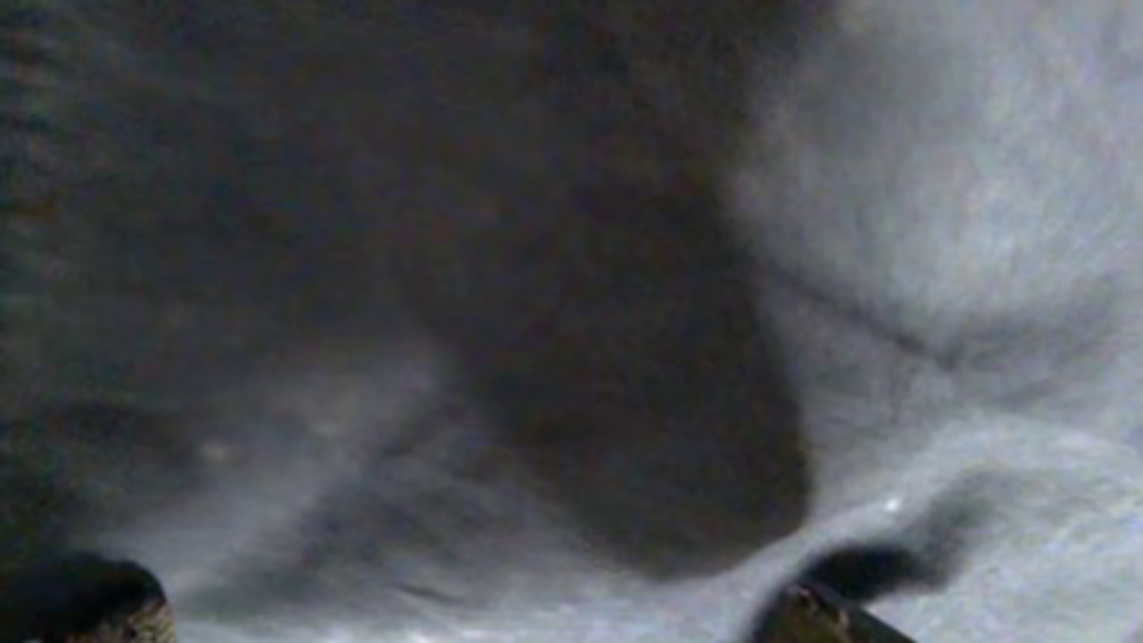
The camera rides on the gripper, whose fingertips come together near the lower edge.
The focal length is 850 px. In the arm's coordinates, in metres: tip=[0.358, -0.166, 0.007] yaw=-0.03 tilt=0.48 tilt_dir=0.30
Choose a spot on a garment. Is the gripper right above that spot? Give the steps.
Garment: pixel (659, 245)
Where the gripper would land: (415, 565)
Error right in the picture ≈ 0.032 m
Error up in the picture ≈ 0.040 m
Picture right, in the arm's axes = (cos(yaw), sin(yaw)) = (cos(-0.03), sin(-0.03)) = (1.000, -0.030)
Picture up, in the arm's axes = (-sin(yaw), cos(yaw)) = (0.030, 1.000)
Move = error right * picture right + error up * picture up = 0.032 * (1.000, -0.030) + 0.040 * (0.030, 1.000) = (0.033, 0.039) m
Target = tip + move = (0.358, -0.166) + (0.033, 0.039) = (0.391, -0.127) m
Distance to move = sqrt(0.033^2 + 0.039^2) = 0.051 m
Lined up (within 0.02 m)? 0.051 >= 0.02, so no
